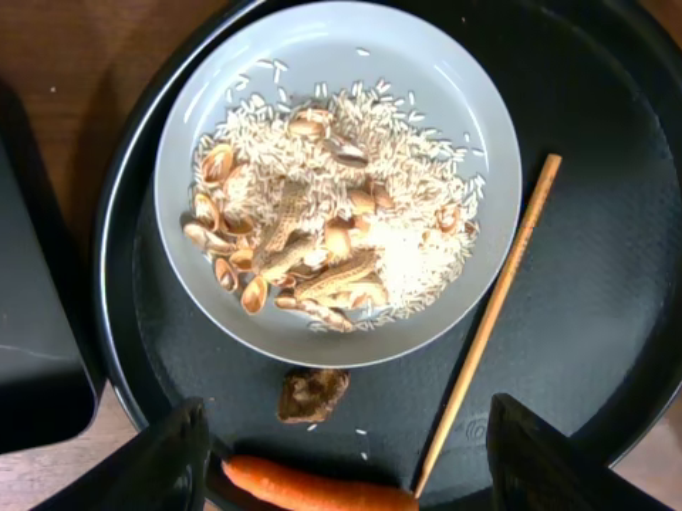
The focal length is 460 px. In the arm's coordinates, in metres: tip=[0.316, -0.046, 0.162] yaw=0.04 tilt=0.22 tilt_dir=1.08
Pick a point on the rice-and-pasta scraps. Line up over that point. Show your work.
Rice-and-pasta scraps: pixel (323, 227)
Going straight down, the gripper lands at: (318, 250)
Offset right in the picture ≈ 0.002 m
Offset up in the picture ≈ 0.011 m
Picture right, in the arm's axes = (cos(yaw), sin(yaw)) = (cos(0.04), sin(0.04)) = (0.999, 0.040)
Picture up, in the arm's axes = (-sin(yaw), cos(yaw)) = (-0.040, 0.999)
Move = offset right * picture right + offset up * picture up = 0.002 * (0.999, 0.040) + 0.011 * (-0.040, 0.999) = (0.002, 0.011) m
Goal = tip + move = (0.316, -0.046) + (0.002, 0.011) = (0.318, -0.035) m
Distance to move = sqrt(0.002^2 + 0.011^2) = 0.011 m
Lined up to begin with (within 0.02 m)? 0.011 < 0.02, so yes
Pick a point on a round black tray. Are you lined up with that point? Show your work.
Round black tray: pixel (607, 213)
Going straight down, the gripper lands at: (318, 250)
Offset right in the picture ≈ 0.175 m
Offset up in the picture ≈ 0.012 m
Picture right, in the arm's axes = (cos(yaw), sin(yaw)) = (cos(0.04), sin(0.04)) = (0.999, 0.040)
Picture up, in the arm's axes = (-sin(yaw), cos(yaw)) = (-0.040, 0.999)
Move = offset right * picture right + offset up * picture up = 0.175 * (0.999, 0.040) + 0.012 * (-0.040, 0.999) = (0.174, 0.019) m
Goal = tip + move = (0.316, -0.046) + (0.174, 0.019) = (0.490, -0.027) m
Distance to move = sqrt(0.174^2 + 0.019^2) = 0.175 m
Lined up (within 0.02 m)? 0.175 >= 0.02, so no
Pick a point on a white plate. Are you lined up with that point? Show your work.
White plate: pixel (472, 114)
Going straight down, the gripper lands at: (318, 250)
Offset right in the picture ≈ 0.082 m
Offset up in the picture ≈ 0.067 m
Picture right, in the arm's axes = (cos(yaw), sin(yaw)) = (cos(0.04), sin(0.04)) = (0.999, 0.040)
Picture up, in the arm's axes = (-sin(yaw), cos(yaw)) = (-0.040, 0.999)
Move = offset right * picture right + offset up * picture up = 0.082 * (0.999, 0.040) + 0.067 * (-0.040, 0.999) = (0.079, 0.070) m
Goal = tip + move = (0.316, -0.046) + (0.079, 0.070) = (0.395, 0.024) m
Distance to move = sqrt(0.079^2 + 0.070^2) = 0.106 m
Lined up (within 0.02 m)? 0.106 >= 0.02, so no
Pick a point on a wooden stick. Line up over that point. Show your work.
Wooden stick: pixel (493, 312)
Going straight down, the gripper lands at: (318, 250)
Offset right in the picture ≈ 0.106 m
Offset up in the picture ≈ -0.047 m
Picture right, in the arm's axes = (cos(yaw), sin(yaw)) = (cos(0.04), sin(0.04)) = (0.999, 0.040)
Picture up, in the arm's axes = (-sin(yaw), cos(yaw)) = (-0.040, 0.999)
Move = offset right * picture right + offset up * picture up = 0.106 * (0.999, 0.040) + (-0.047) * (-0.040, 0.999) = (0.108, -0.043) m
Goal = tip + move = (0.316, -0.046) + (0.108, -0.043) = (0.424, -0.089) m
Distance to move = sqrt(0.108^2 + (-0.043)^2) = 0.116 m
Lined up to begin with (within 0.02 m)? 0.116 >= 0.02, so no
